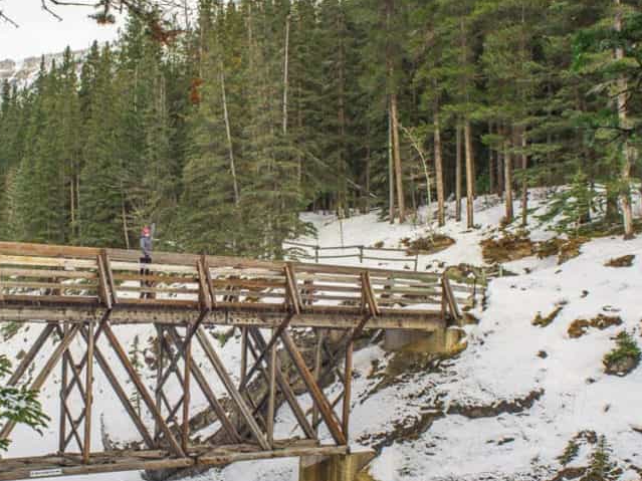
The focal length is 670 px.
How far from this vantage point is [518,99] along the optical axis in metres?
30.6

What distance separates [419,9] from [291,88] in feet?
30.5

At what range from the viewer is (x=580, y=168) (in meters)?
26.7

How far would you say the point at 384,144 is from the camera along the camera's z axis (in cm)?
4262

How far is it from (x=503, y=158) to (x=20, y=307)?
31.2 meters

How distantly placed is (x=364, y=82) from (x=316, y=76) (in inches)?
328

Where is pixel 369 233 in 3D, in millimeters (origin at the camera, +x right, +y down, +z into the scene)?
(2621, -378, 37675)

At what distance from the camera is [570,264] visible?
915 inches

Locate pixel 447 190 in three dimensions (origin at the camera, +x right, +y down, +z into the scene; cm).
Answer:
(825, -329, 4528)

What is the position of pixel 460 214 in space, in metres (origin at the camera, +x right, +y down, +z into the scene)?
(7.04, -1.31, 35.02)

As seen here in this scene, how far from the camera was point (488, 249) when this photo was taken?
28.7m

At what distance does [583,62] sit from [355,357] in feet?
51.1

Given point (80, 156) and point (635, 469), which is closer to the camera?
point (635, 469)

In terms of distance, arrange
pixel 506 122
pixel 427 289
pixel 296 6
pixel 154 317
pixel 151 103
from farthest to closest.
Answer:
pixel 296 6 → pixel 151 103 → pixel 506 122 → pixel 427 289 → pixel 154 317

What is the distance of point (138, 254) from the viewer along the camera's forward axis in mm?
12020

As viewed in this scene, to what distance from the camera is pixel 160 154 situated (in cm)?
3820

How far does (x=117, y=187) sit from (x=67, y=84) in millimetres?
18039

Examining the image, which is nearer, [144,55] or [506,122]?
[506,122]

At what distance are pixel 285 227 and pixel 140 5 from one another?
2137 centimetres

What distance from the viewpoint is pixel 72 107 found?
48165mm

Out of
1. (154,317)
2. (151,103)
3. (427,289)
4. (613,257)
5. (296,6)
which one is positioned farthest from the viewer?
(296,6)

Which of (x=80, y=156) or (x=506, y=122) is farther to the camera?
(x=80, y=156)

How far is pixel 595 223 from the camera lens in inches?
1105
